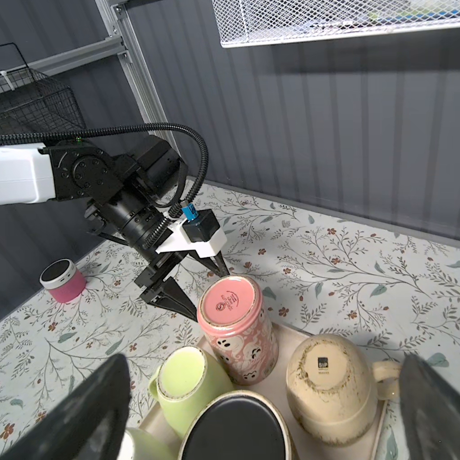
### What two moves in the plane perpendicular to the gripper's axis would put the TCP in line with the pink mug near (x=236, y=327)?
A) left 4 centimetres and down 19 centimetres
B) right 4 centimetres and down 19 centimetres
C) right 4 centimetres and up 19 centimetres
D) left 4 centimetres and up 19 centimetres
A

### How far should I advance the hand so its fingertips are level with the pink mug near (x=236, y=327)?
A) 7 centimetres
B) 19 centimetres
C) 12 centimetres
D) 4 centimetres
B

